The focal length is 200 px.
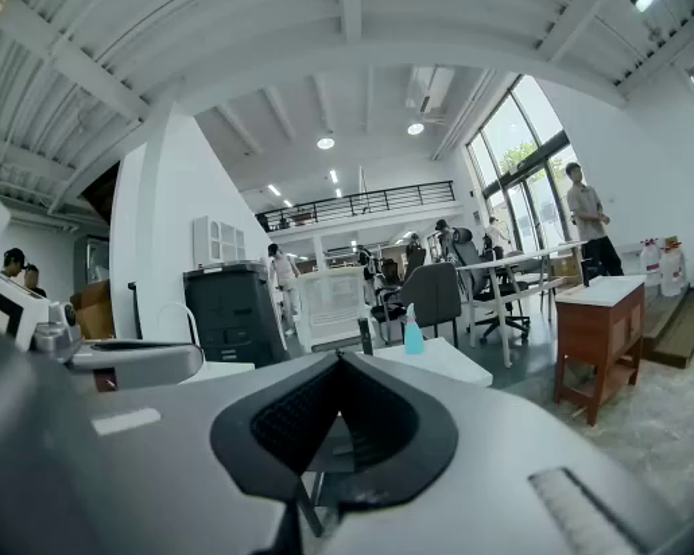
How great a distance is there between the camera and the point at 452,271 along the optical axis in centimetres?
125.8

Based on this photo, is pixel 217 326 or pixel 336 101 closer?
pixel 217 326

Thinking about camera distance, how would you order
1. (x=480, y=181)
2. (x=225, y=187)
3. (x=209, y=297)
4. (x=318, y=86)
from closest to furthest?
1. (x=209, y=297)
2. (x=225, y=187)
3. (x=318, y=86)
4. (x=480, y=181)

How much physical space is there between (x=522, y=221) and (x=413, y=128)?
3702 mm

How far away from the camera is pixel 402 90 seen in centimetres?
384.7

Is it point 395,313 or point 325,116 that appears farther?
point 325,116

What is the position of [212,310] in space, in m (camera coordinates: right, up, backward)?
(-0.900, -0.240, -1.214)

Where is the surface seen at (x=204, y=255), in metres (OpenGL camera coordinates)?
(-1.838, 0.251, -2.269)

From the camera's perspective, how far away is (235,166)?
222.76 inches

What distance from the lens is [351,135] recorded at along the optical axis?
5.601 meters

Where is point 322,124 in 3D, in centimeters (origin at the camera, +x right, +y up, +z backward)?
(-71.7, 462.3, -511.8)

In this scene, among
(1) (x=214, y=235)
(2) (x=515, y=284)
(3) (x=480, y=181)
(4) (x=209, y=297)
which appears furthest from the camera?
(3) (x=480, y=181)

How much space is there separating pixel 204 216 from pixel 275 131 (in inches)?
176.94

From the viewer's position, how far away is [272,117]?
4.463 m

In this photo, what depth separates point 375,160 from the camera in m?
5.760

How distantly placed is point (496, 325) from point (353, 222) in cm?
510.8

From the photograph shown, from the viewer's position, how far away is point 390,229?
20.631ft

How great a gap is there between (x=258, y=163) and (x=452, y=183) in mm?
6413

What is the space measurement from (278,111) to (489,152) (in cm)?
555.9

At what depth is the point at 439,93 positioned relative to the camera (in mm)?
3531

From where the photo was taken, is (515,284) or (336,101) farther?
(336,101)

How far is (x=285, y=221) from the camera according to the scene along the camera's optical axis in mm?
6347

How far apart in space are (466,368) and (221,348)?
1385 millimetres
